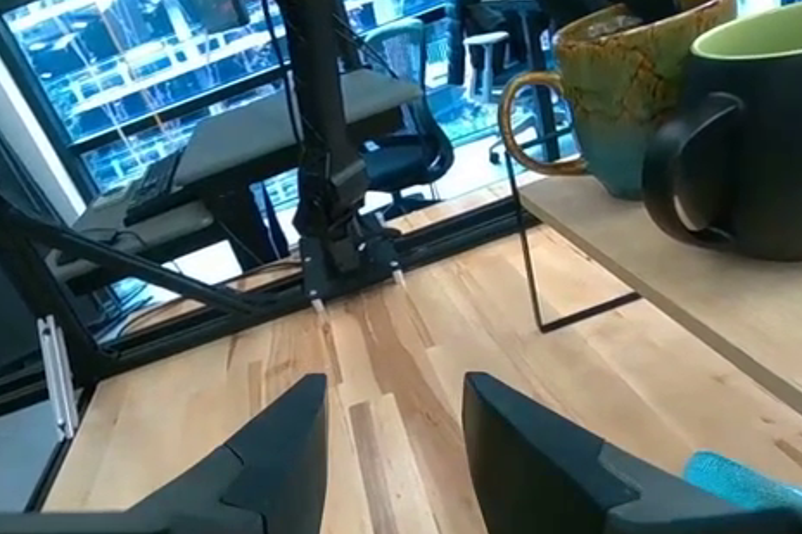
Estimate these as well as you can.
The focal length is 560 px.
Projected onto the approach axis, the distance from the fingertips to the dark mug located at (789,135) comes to 0.152 meters.
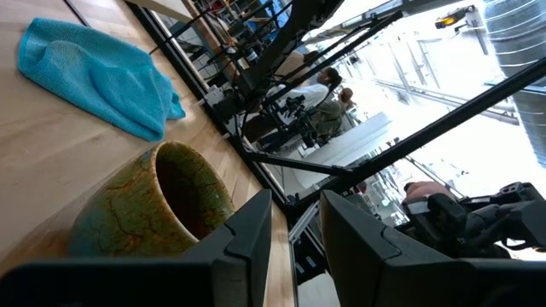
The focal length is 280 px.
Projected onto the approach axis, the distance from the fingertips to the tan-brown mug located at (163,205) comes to 0.055 meters.
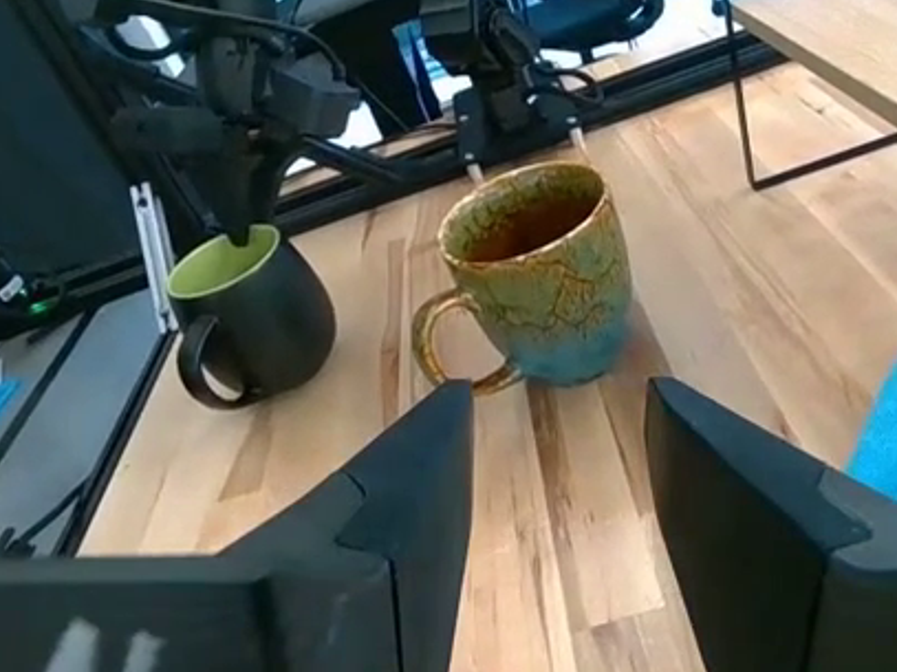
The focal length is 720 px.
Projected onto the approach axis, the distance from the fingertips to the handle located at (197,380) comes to 0.321 meters.
